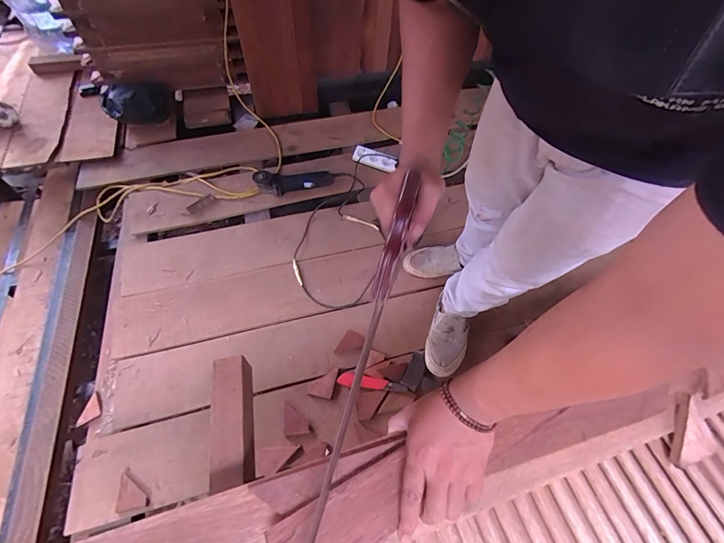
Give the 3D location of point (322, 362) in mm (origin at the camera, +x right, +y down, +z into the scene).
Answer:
(-109, 255, 991)

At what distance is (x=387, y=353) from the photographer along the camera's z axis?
101.1cm

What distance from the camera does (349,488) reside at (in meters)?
0.386

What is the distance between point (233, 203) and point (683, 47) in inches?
50.18

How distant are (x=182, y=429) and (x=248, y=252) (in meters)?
0.546

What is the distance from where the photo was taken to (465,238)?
3.374ft

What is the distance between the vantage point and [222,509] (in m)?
0.388

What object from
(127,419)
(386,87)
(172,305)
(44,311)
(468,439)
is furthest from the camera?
(386,87)

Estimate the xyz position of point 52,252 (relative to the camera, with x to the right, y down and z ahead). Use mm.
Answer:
(-1170, -74, 1339)

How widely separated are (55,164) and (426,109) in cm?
145.9

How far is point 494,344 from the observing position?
1083 mm

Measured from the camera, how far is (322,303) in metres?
1.088

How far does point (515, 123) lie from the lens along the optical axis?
1.864 ft

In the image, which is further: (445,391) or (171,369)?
(171,369)

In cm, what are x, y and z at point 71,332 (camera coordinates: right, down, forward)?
(-87.2, 18.3, 106.2)

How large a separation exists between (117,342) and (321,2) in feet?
4.135

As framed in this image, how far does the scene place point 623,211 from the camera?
1.582 feet

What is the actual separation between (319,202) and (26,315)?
3.549 ft

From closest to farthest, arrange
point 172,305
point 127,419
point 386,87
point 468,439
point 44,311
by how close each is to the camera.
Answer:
1. point 468,439
2. point 127,419
3. point 172,305
4. point 44,311
5. point 386,87

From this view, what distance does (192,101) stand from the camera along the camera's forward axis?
1.507 meters

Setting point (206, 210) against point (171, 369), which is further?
point (206, 210)

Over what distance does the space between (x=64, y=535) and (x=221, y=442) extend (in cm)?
60.9
